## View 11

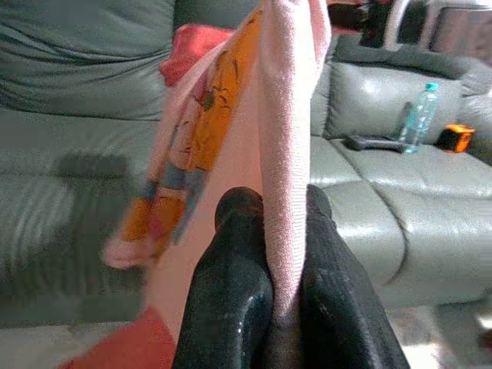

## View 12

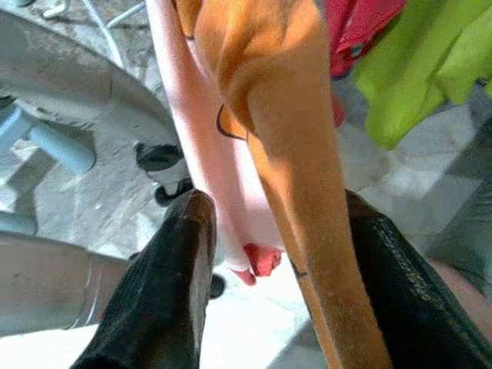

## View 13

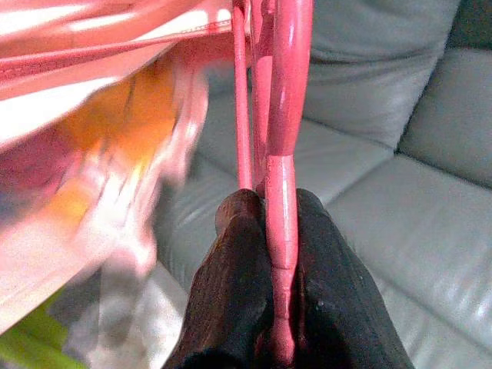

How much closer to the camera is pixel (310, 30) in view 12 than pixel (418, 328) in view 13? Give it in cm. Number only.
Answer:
33.2
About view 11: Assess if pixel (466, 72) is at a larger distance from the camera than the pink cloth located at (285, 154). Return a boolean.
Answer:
true
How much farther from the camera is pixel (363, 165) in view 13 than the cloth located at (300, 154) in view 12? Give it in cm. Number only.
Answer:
59.6
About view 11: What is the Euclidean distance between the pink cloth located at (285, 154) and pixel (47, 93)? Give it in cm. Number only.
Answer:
92.0
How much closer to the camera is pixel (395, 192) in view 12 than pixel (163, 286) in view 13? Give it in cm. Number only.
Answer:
12.7
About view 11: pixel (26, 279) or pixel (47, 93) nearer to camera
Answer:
pixel (26, 279)
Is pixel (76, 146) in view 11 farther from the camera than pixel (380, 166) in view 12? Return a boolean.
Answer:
false
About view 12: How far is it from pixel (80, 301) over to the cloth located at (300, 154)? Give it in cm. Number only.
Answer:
32.7
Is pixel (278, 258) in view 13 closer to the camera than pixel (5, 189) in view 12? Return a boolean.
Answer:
true
